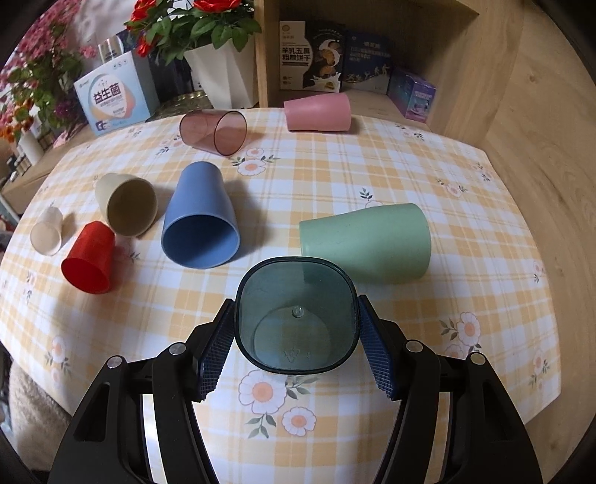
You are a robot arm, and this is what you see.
If a robot wrongly reported which side of the green cup near 379,244 the beige cup near 127,198 is on, what did it report, left or right?
right

If the image were mirrored left to right before planning, on which side, left or right, would the beige cup near 127,198 appear?
right

Copying the photo's arrangement of the blue cup near 199,236 and the red cup near 98,237 onto a shelf, which side would the blue cup near 199,236 occupy, left or right?
right

With y measured upward from the image's bottom edge, which of the beige cup near 127,198 or the pink cup near 323,111 comes first when sorting by y descending?
the pink cup

Printed on a clear overhead transparency and flipped over, which side of the blue cup near 199,236 would the green cup near 379,244 show up on, right or left?
left

With one ping from a sonar on the camera, would it pick up the echo off the pink cup near 323,111 after the one off the red cup near 98,237?
yes

